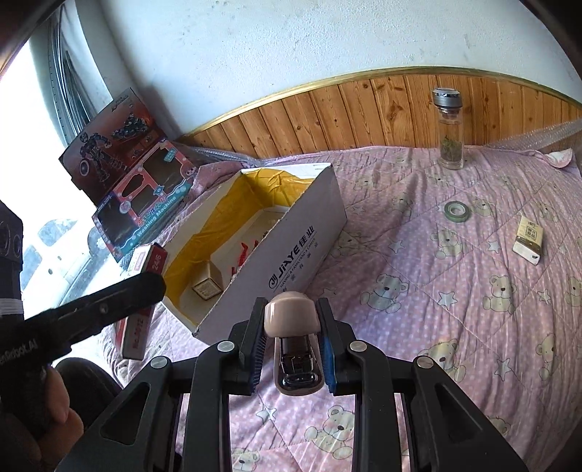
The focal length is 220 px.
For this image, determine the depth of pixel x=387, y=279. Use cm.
I'd estimate 29 cm.
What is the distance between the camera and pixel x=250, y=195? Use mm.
The camera is 492 mm from pixel x=250, y=195.
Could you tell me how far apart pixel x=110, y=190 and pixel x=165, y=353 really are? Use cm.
That's roughly 77 cm.
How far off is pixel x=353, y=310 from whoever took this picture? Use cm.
The depth is 28 cm.
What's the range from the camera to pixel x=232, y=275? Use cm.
Looks like 41 cm.
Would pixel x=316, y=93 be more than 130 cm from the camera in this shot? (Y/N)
N
